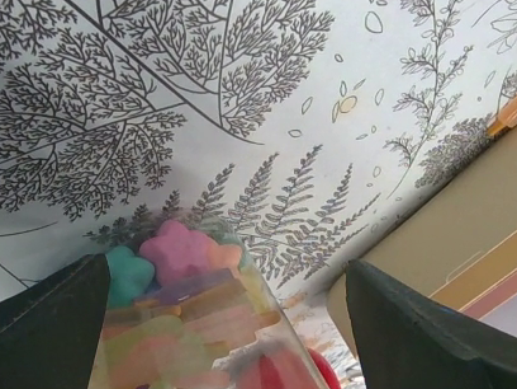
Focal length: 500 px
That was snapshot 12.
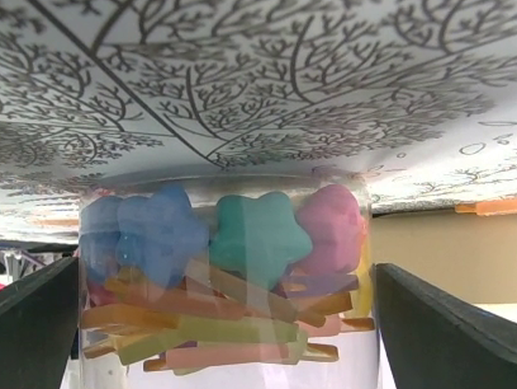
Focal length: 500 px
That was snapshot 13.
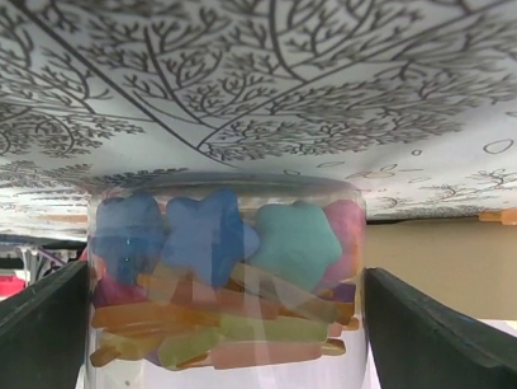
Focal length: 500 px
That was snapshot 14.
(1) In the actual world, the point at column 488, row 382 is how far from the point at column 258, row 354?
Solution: 5 cm
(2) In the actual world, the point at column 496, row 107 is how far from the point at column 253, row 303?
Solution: 7 cm
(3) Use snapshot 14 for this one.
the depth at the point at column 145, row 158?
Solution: 10 cm
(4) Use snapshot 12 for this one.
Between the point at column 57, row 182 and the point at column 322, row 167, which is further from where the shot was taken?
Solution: The point at column 322, row 167
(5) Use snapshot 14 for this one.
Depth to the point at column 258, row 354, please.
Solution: 11 cm
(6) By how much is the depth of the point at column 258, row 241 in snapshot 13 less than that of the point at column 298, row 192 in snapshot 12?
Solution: 10 cm
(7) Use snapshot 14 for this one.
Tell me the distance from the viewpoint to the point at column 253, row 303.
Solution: 11 cm
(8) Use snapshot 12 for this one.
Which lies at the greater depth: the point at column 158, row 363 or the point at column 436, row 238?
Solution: The point at column 436, row 238
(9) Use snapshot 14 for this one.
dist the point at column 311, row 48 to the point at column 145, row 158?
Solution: 6 cm
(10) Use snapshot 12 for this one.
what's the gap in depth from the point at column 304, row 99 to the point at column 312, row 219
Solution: 7 cm
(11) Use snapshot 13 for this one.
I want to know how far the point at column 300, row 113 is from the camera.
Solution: 7 cm
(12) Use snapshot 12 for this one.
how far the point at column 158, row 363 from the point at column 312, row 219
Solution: 11 cm
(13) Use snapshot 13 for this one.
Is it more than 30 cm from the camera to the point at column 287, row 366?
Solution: No
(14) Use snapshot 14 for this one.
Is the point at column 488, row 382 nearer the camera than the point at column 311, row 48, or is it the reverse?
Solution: The point at column 311, row 48
